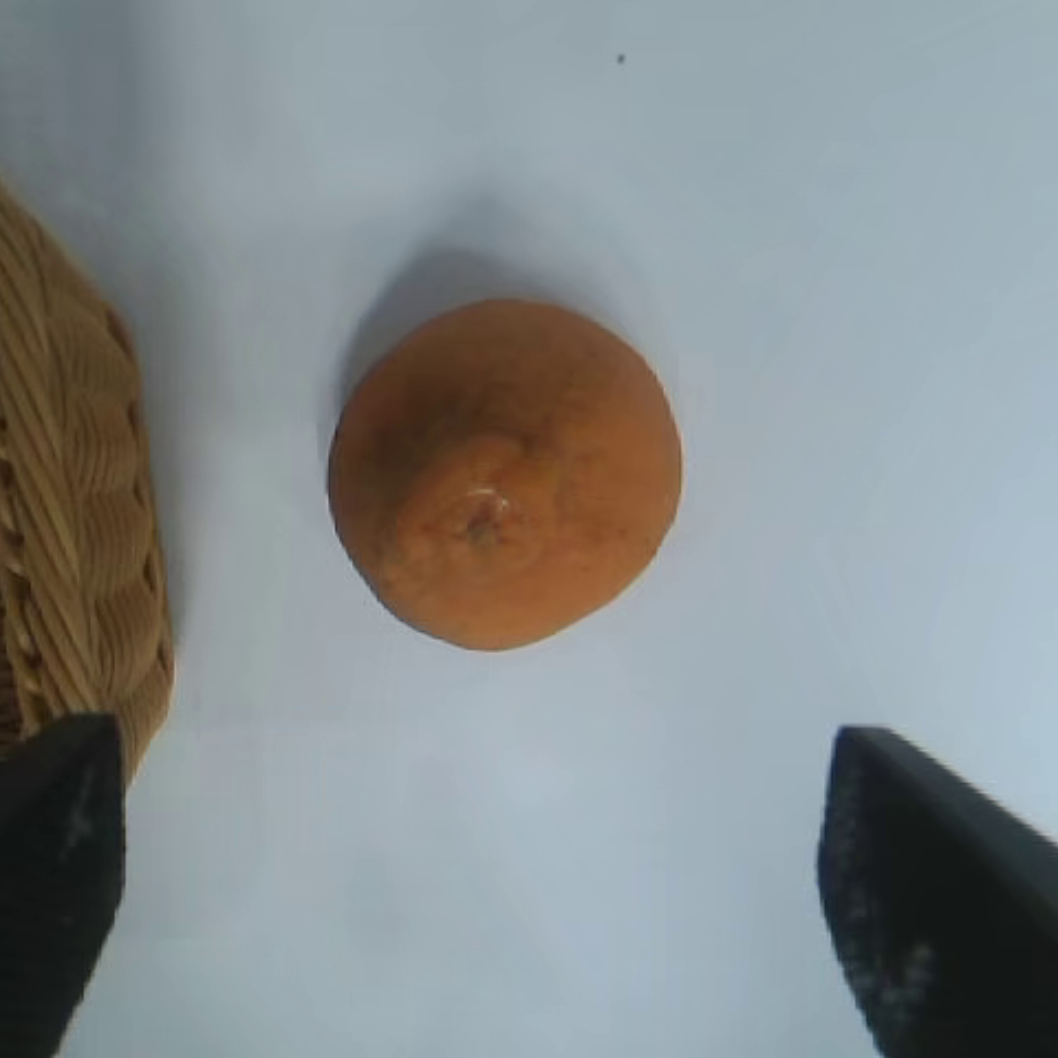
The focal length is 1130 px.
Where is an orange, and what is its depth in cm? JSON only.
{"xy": [503, 472], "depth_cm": 22.6}
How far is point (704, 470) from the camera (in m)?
0.287
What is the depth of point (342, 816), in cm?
31.8
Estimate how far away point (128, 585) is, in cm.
27.3
